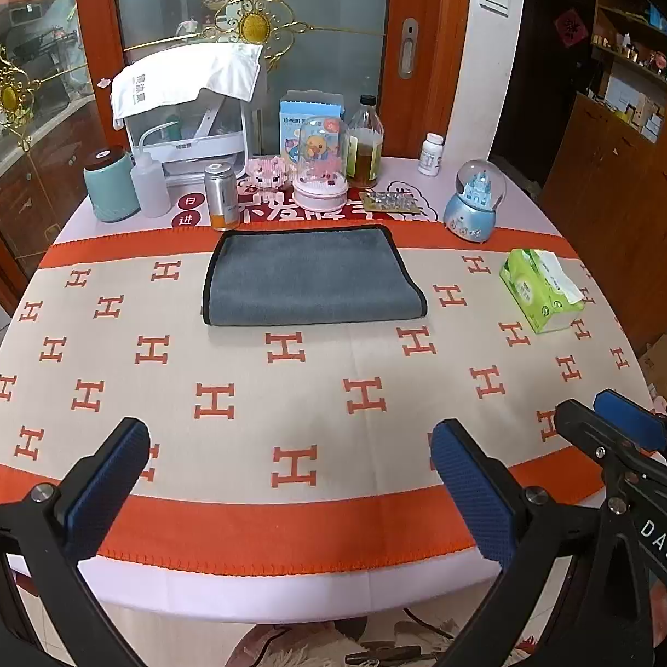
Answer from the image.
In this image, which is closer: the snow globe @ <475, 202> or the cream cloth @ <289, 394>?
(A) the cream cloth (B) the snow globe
(A)
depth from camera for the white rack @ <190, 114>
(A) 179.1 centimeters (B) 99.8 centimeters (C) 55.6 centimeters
(C)
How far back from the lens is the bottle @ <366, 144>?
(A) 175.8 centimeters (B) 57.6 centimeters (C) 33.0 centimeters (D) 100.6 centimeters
(B)
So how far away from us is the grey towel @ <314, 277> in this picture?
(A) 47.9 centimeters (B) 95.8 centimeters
(A)
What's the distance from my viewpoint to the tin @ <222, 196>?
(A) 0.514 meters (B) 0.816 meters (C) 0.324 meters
(A)
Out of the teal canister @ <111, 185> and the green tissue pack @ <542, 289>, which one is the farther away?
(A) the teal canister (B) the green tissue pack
(A)
